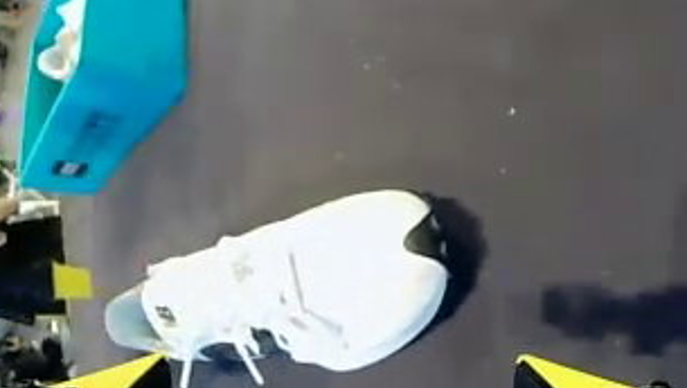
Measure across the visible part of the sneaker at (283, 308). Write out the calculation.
True size: about 8.8 cm
Opposite edges: (256, 228), (301, 362)
Size in the image = sqrt((301 - 256)^2 + (362 - 228)^2) = 141 px
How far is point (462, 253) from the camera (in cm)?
27.7
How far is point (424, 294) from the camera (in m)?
0.243
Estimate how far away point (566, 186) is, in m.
0.237
